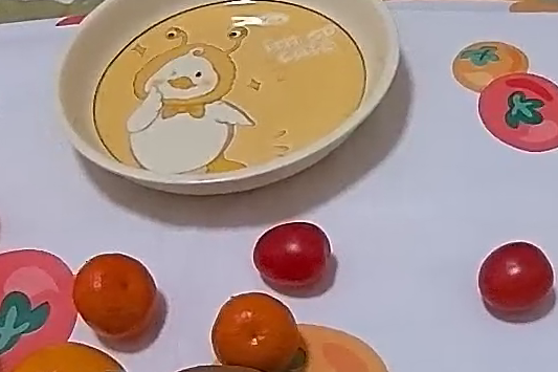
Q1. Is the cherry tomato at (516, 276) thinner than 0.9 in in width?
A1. no

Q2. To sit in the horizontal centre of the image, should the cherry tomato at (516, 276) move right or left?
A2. left

